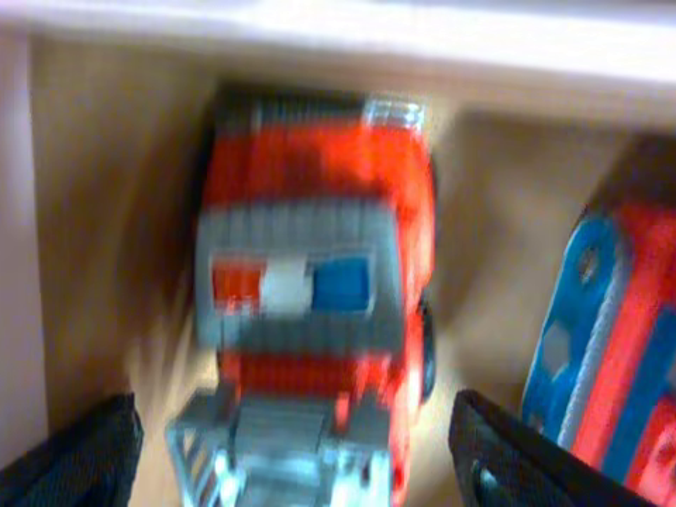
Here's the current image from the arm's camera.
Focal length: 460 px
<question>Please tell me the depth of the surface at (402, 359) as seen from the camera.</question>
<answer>Approximately 4 in</answer>
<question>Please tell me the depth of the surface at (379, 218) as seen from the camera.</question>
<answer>Approximately 4 in</answer>
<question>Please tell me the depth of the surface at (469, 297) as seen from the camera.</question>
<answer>Approximately 6 in</answer>
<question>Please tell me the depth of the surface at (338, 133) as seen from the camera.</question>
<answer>Approximately 4 in</answer>
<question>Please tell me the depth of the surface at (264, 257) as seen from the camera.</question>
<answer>Approximately 4 in</answer>
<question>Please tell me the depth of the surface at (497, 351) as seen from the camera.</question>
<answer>Approximately 6 in</answer>
